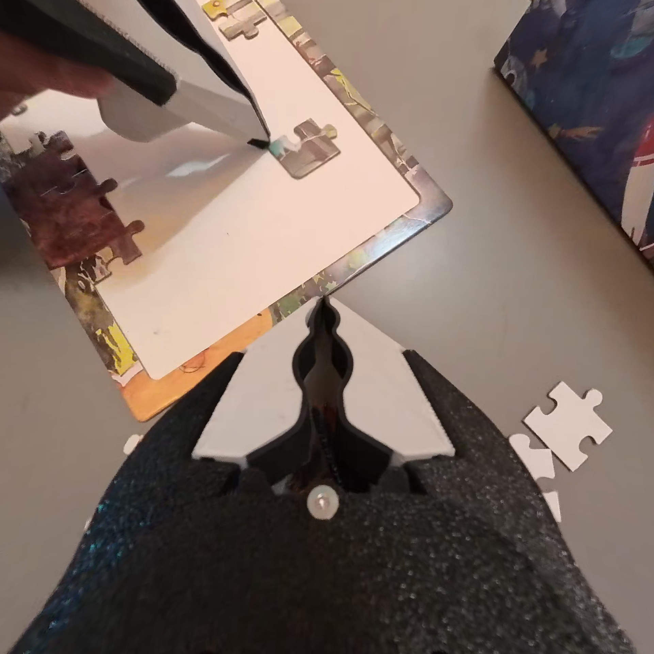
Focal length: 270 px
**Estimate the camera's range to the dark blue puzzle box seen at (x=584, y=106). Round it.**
Depth: 6 inches.

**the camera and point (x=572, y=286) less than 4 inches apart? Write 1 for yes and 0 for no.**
0

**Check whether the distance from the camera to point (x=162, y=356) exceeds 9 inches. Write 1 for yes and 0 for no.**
0

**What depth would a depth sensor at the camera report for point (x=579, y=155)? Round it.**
It's about 6 inches away.

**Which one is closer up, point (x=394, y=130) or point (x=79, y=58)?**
Point (x=79, y=58) is closest.

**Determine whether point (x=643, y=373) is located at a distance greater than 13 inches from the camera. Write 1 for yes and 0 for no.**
0

